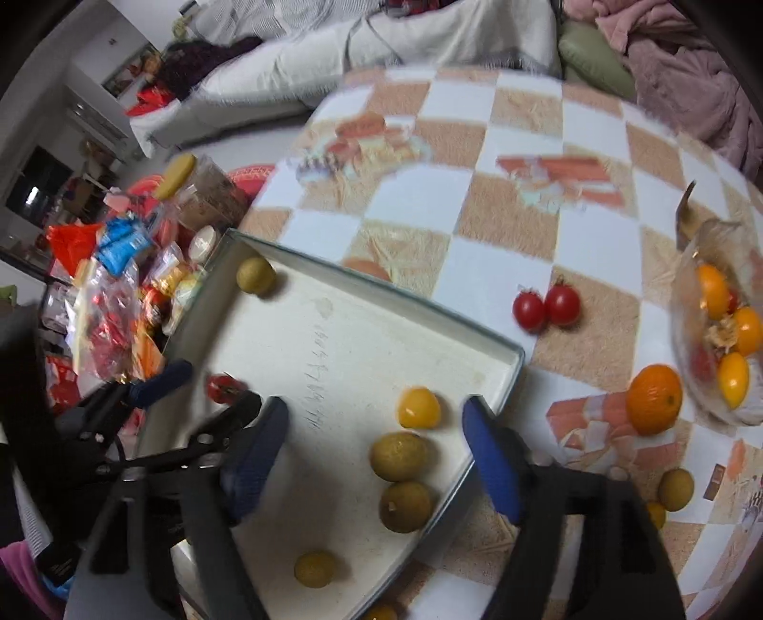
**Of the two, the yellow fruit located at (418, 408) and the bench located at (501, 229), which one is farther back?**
The bench.

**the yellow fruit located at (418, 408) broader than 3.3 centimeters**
Nope.

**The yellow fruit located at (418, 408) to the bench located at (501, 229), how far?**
0.120 meters.

